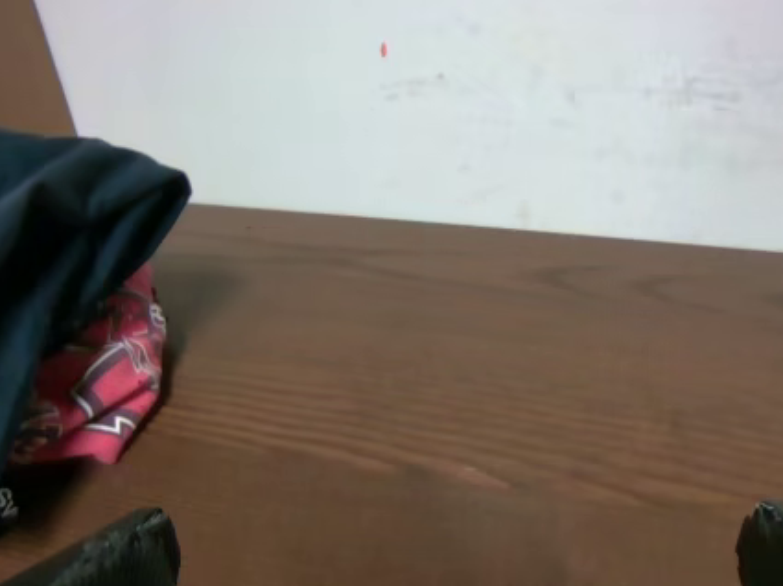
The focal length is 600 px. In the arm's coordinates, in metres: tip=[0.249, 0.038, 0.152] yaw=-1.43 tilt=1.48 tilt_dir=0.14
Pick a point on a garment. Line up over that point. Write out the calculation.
Garment: at (21, 220)
Spot straight below the gripper: below the picture
Error right in the picture: about -0.206 m
Error up in the picture: about 0.201 m
Picture right, in the arm's axes = (cos(yaw), sin(yaw)) = (cos(-1.43), sin(-1.43)) = (0.140, -0.990)
Picture up, in the arm's axes = (-sin(yaw), cos(yaw)) = (0.990, 0.140)
Move = error right * picture right + error up * picture up = -0.206 * (0.140, -0.990) + 0.201 * (0.990, 0.140) = (0.170, 0.232) m
Goal = tip + move = (0.249, 0.038) + (0.170, 0.232) = (0.419, 0.270) m
Length of the move = sqrt(0.170^2 + 0.232^2) = 0.288 m
Already lined up (within 0.02 m)? 0.288 >= 0.02, so no
